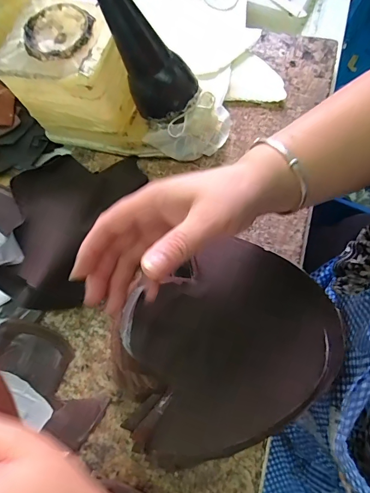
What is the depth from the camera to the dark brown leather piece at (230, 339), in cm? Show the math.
Edges: (226, 238), (226, 457)
Actual span across the line of sight ~ 18.9 cm
Span in pixels = 457 - 238 = 219 px
Focal length ~ 370 px
Depth = focal length * actual span / span in pixels = 370 * 18.9 / 219 = 31.9 cm
